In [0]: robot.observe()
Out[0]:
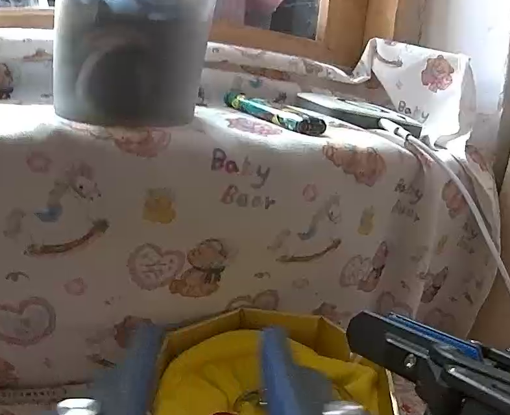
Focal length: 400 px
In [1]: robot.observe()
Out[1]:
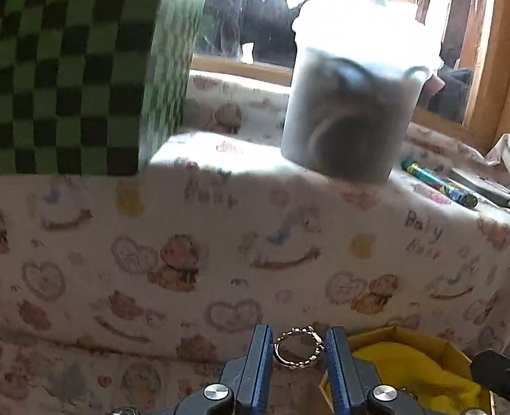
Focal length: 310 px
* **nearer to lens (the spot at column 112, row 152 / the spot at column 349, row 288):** The spot at column 112, row 152
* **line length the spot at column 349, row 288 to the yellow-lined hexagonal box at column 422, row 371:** 8.9 cm
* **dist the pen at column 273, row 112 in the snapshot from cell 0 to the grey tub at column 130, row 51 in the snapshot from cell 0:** 9.9 cm
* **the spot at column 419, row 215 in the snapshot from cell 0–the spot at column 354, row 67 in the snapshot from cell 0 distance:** 19.5 cm
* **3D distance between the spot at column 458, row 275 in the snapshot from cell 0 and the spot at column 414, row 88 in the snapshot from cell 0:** 16.9 cm
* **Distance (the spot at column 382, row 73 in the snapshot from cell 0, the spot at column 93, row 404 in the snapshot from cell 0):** 35.0 cm
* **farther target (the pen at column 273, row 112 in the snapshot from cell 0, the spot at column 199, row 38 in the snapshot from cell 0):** The pen at column 273, row 112 in the snapshot from cell 0
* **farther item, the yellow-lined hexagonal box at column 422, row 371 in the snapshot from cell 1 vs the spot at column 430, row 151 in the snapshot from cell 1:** The spot at column 430, row 151 in the snapshot from cell 1
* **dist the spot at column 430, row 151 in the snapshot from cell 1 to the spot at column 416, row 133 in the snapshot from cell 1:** 2.4 cm
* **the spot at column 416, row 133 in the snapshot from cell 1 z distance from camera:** 26.0 cm
